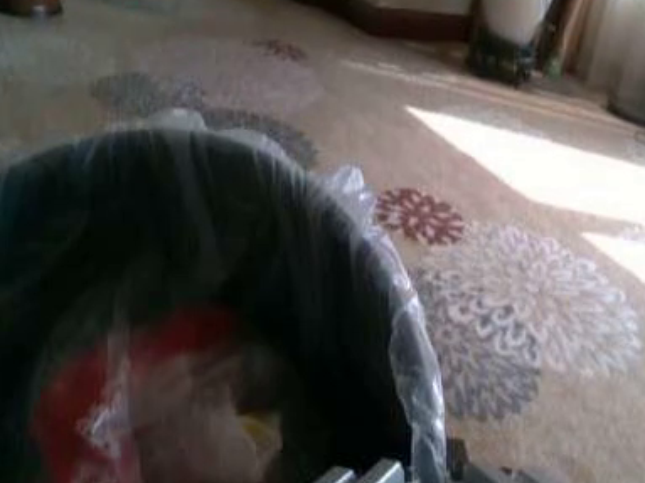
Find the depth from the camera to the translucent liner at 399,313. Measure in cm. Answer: About 19.1 cm
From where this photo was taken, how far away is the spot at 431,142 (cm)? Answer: About 158.6 cm
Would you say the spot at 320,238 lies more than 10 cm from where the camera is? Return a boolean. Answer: True
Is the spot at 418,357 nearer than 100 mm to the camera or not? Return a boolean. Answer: False
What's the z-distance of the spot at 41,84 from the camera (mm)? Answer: About 1434 mm
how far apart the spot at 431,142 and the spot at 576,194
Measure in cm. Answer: About 42.5 cm
